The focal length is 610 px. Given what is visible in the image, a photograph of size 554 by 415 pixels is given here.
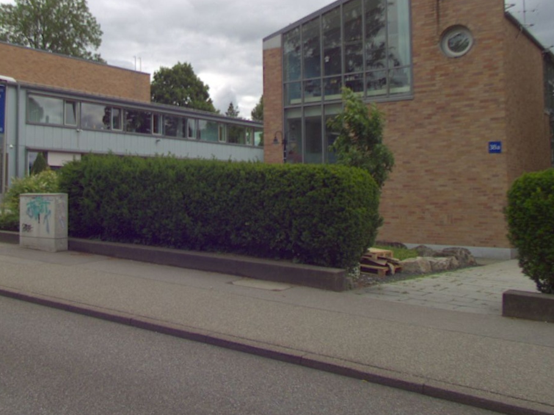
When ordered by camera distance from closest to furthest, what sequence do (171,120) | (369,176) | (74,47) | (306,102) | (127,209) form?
(369,176)
(127,209)
(306,102)
(171,120)
(74,47)

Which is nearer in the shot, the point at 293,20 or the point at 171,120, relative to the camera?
the point at 293,20

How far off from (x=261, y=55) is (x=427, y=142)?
20.9 feet

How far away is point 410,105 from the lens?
18.8 m

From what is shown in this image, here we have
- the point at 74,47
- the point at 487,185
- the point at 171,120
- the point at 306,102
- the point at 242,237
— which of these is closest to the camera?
the point at 242,237

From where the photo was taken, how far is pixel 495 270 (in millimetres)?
12912

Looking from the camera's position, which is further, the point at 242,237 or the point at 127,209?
the point at 127,209

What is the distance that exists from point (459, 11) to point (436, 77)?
1.88 metres

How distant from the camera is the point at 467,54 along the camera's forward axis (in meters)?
18.1

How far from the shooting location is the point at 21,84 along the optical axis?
29792 mm

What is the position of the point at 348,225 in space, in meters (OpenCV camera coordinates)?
(0.95, 0.23, 8.82)

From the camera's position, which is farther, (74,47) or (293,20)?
(74,47)

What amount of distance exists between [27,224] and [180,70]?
5361cm

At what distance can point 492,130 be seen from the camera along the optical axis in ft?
58.5

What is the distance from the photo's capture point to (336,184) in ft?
29.1

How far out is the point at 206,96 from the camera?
64130 mm

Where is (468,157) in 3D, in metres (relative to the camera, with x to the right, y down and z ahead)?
(5.13, -1.40, 18.13)

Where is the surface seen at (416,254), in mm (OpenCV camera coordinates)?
(2597, 841, 12632)

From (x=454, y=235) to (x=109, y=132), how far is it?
23447 mm

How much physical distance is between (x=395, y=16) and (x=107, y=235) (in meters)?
14.7

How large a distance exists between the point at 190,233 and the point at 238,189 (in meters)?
1.38

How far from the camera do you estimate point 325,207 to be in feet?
29.2

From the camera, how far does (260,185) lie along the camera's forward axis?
937 centimetres
